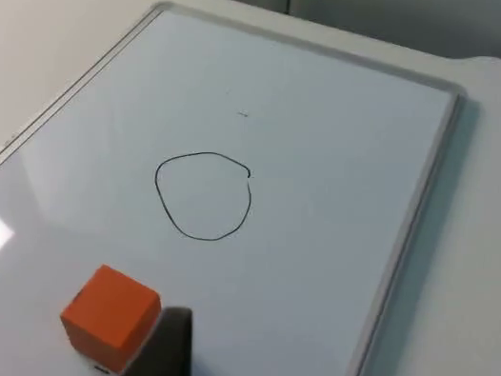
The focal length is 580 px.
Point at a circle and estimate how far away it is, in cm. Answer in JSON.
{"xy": [202, 195], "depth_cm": 52.9}
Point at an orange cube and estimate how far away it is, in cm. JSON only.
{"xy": [110, 312], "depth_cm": 39.3}
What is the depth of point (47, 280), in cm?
47.5
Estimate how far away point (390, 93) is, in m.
0.62
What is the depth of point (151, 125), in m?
0.59
